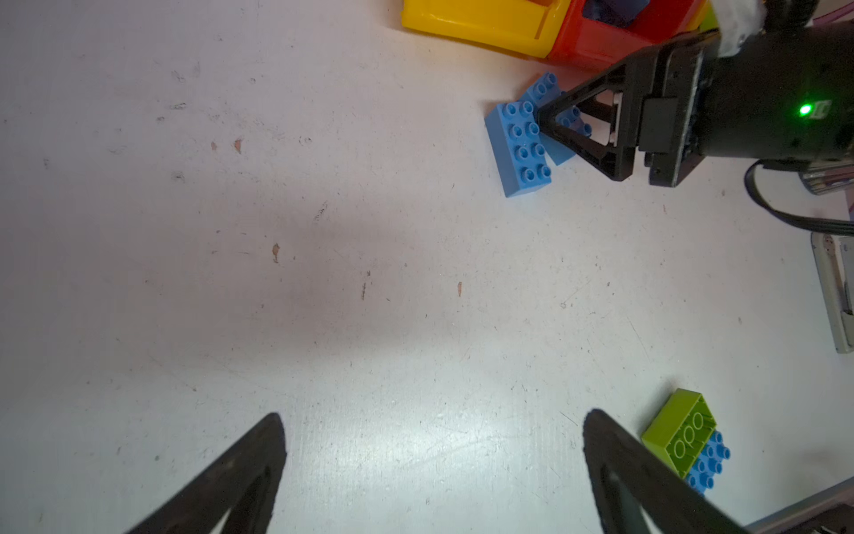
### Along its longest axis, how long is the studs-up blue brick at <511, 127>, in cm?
6.5cm

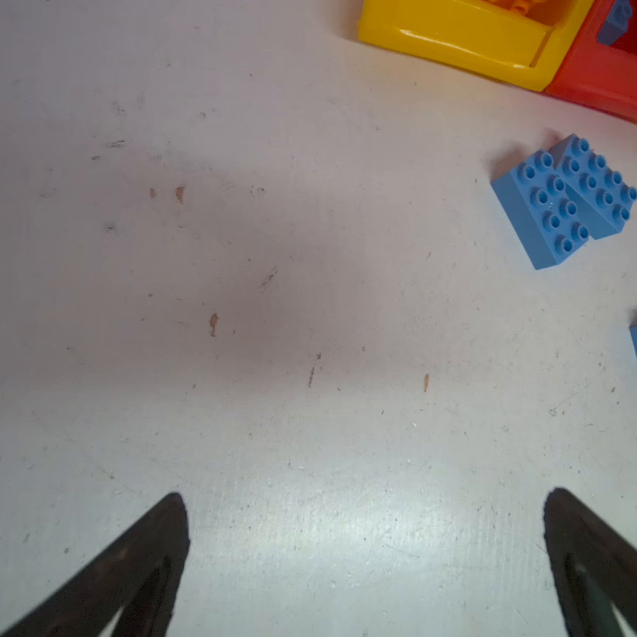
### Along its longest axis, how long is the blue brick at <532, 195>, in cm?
6.0cm

